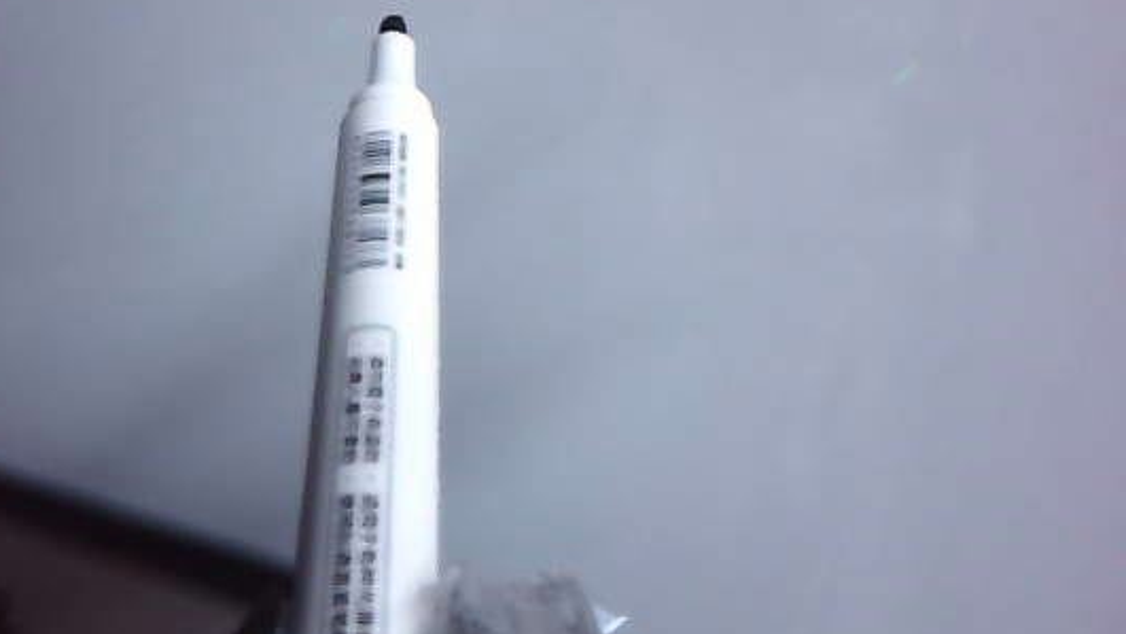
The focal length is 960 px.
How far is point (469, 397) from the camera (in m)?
0.492
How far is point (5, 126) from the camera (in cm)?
55.2
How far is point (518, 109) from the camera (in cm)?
40.9
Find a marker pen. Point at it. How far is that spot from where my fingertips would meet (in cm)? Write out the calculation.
Where the fingertips would meet: pixel (369, 610), depth ≈ 9.6 cm
Marker pen: pixel (370, 507), depth ≈ 9.6 cm
Forward = object depth - fingertip depth = 9.6 - 9.6 = 0.0 cm
Right of the fingertips ≈ 0.0 cm
Down from the fingertips ≈ -1.0 cm
Total distance = √(forward² + right² + down²) = √(0.0² + 0.0² + (-1.0)²) = 1.0 cm
